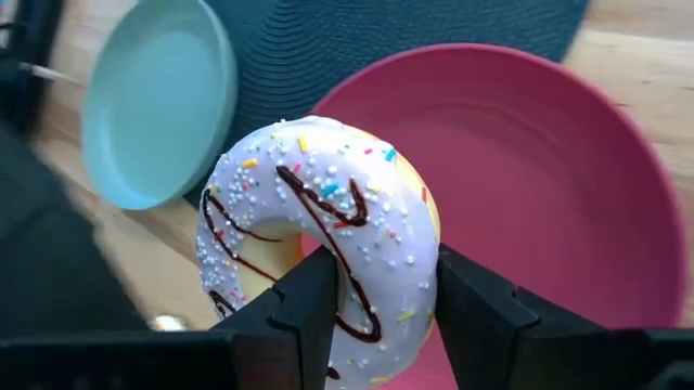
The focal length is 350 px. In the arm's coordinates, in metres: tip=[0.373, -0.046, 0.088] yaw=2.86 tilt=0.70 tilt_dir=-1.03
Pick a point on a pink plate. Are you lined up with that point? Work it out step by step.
Pink plate: pixel (542, 163)
Spot straight below the gripper: (385, 256)
Error right in the image ≈ 0.040 m
Error up in the image ≈ 0.041 m
Image right, in the arm's axes = (cos(yaw), sin(yaw)) = (cos(2.86), sin(2.86)) = (-0.961, 0.278)
Image up, in the arm's axes = (-sin(yaw), cos(yaw)) = (-0.278, -0.961)
Move = error right · image right + error up · image up = 0.040 · (-0.961, 0.278) + 0.041 · (-0.278, -0.961) = (-0.050, -0.028) m
Goal = tip + move = (0.373, -0.046) + (-0.050, -0.028) = (0.323, -0.074) m
Distance to move = √((-0.050)² + (-0.028)²) = 0.057 m
Lined up (within 0.02 m)? 0.057 ≥ 0.02, so no
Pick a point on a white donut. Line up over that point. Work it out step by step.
White donut: pixel (320, 234)
Spot straight below the gripper: (385, 256)
Error right in the image ≈ -0.007 m
Error up in the image ≈ 0.007 m
Image right, in the arm's axes = (cos(yaw), sin(yaw)) = (cos(2.86), sin(2.86)) = (-0.961, 0.278)
Image up, in the arm's axes = (-sin(yaw), cos(yaw)) = (-0.278, -0.961)
Move = error right · image right + error up · image up = -0.007 · (-0.961, 0.278) + 0.007 · (-0.278, -0.961) = (0.005, -0.009) m
Goal = tip + move = (0.373, -0.046) + (0.005, -0.009) = (0.378, -0.055) m
Distance to move = √(0.005² + (-0.009)²) = 0.010 m
Lined up to begin with (within 0.02 m)? 0.010 < 0.02, so yes
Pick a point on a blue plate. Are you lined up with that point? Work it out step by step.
Blue plate: pixel (163, 108)
Spot straight below the gripper: (385, 256)
Error right in the image ≈ -0.266 m
Error up in the image ≈ 0.120 m
Image right, in the arm's axes = (cos(yaw), sin(yaw)) = (cos(2.86), sin(2.86)) = (-0.961, 0.278)
Image up, in the arm's axes = (-sin(yaw), cos(yaw)) = (-0.278, -0.961)
Move = error right · image right + error up · image up = -0.266 · (-0.961, 0.278) + 0.120 · (-0.278, -0.961) = (0.222, -0.189) m
Goal = tip + move = (0.373, -0.046) + (0.222, -0.189) = (0.595, -0.235) m
Distance to move = √(0.222² + (-0.189)²) = 0.292 m
Lined up (within 0.02 m)? 0.292 ≥ 0.02, so no
